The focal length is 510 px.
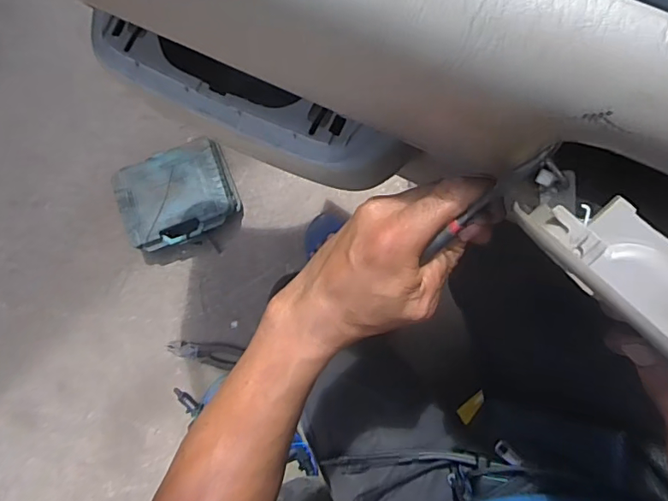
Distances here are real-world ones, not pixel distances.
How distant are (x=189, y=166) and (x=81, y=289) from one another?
0.383 m

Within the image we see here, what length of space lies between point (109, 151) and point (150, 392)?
1.715ft

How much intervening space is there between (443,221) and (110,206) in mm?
991

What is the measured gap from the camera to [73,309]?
1.123 meters

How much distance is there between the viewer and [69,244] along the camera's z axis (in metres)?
1.116

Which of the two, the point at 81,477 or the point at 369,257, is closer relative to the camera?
the point at 369,257

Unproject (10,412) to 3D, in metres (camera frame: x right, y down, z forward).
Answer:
(-0.735, 0.368, 1.152)

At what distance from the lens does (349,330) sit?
30.5 cm

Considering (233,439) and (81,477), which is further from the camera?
(81,477)

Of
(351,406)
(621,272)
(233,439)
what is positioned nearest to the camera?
(621,272)

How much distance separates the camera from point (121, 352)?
43.33 inches

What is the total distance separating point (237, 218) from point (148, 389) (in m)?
0.417

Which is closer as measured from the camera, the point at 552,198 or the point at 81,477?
the point at 552,198

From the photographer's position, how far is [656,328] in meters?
0.199

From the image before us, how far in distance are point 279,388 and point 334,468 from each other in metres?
0.280

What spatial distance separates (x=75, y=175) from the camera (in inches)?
43.23

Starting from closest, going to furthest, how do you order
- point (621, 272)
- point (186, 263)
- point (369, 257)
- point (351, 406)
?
point (621, 272) < point (369, 257) < point (351, 406) < point (186, 263)

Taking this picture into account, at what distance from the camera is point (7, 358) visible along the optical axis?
1146mm

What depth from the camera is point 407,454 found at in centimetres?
53.2

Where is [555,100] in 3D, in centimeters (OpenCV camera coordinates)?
(8.3, -5.6, 19.2)

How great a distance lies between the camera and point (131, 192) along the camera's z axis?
1.040 metres

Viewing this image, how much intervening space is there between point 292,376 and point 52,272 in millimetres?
1000

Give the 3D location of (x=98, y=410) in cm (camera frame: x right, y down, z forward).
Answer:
(-52.1, 35.5, 112.4)
